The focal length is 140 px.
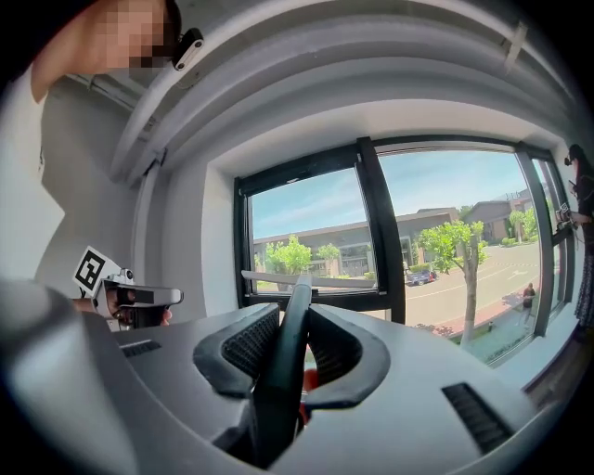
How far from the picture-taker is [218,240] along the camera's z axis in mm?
803

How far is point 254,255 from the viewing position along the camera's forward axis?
0.993 meters

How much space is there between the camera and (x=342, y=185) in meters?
0.837

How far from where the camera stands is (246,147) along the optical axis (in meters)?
0.715

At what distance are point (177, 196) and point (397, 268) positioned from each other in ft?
4.903

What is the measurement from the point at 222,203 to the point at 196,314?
0.717 meters

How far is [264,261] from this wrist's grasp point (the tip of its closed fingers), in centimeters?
91.4

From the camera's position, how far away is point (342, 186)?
0.836m

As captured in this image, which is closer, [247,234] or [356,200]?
[356,200]

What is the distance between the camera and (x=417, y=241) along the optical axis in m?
0.622

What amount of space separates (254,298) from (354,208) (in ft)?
2.789

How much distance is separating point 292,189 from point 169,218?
1.002 metres

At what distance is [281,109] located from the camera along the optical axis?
600 millimetres

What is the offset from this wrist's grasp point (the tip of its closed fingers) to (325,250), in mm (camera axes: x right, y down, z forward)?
(192, 43, 732)

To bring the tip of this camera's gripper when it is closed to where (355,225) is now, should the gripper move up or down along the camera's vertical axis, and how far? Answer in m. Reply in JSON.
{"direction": "up", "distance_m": 0.107}

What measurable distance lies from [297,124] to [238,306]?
1135 mm

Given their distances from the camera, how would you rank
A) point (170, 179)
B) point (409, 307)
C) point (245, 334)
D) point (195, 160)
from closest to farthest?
1. point (245, 334)
2. point (409, 307)
3. point (195, 160)
4. point (170, 179)

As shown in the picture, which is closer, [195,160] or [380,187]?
[380,187]

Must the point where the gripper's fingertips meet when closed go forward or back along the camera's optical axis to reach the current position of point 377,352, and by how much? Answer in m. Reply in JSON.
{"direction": "back", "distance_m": 0.063}

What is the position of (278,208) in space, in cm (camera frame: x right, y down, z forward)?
(-11.5, -19.2, 98.7)

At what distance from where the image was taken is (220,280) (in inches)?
30.00

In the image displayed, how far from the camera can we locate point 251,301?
865 mm

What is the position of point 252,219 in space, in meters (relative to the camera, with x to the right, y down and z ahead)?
(-0.320, -0.120, 1.041)

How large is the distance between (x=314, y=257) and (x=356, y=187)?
0.508m

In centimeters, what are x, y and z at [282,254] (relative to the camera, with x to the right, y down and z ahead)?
(-8.3, 13.2, 93.9)

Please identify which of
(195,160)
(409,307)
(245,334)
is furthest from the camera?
(195,160)
